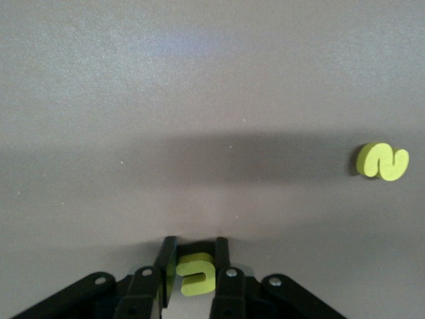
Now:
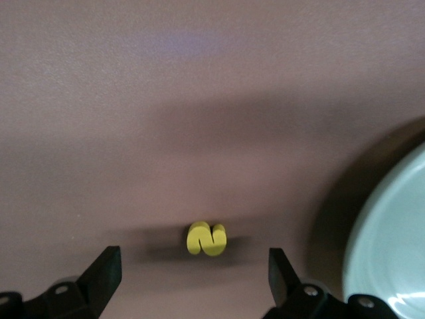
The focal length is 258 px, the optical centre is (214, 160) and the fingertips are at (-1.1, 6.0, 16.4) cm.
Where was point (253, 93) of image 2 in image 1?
out of view
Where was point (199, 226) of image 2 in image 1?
[382, 144]
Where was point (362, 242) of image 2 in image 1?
out of view
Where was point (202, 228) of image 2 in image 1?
[384, 146]
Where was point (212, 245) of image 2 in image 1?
[392, 167]
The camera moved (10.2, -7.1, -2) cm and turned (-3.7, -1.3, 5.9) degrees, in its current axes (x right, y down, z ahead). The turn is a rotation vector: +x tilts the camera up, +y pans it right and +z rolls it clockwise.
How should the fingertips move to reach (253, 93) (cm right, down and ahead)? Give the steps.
Match in image 1: out of view, so can't triangulate
Depth by eye ≈ 14.6 cm
Right of the camera = (x - centre x) · depth / focal length = (253 - 214) · 14.6 / 258 = 2.2 cm
Down from the camera = (y - centre y) · depth / focal length = (93 - 160) · 14.6 / 258 = -3.8 cm
Offset = (right, down, depth) - fingertips = (2.2, -3.8, 14.6) - (-1.1, 6.0, 16.4) = (3.3, -9.8, -1.8) cm
Between the fingers? no
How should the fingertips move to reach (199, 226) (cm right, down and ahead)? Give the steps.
Match in image 1: (382, 144)
Lens distortion: small
Corrected for the turn = (382, 144) rotated by (3.7, 1.3, -5.9) degrees = (388, 109)
Parallax in x = 388 - 199 = 189 px
Pixels from centre = 388 - 214 = 174 px
Depth = (focal length · move right - pixels from centre · move ahead) / parallax = (258 · 10.2 - 174 · (-2)) / 189 = (2631.6 - (-348)) / 189 = 2979.6 / 189 = 15.8 cm
Right of the camera = (x - centre x) · depth / focal length = (199 - 214) · 15.8 / 258 = -0.9 cm
Down from the camera = (y - centre y) · depth / focal length = (226 - 160) · 15.8 / 258 = 4.0 cm
Offset = (right, down, depth) - fingertips = (-0.9, 4.0, 15.8) - (-1.1, 6.0, 16.4) = (0.2, -2.0, -0.6) cm
Between the fingers? no
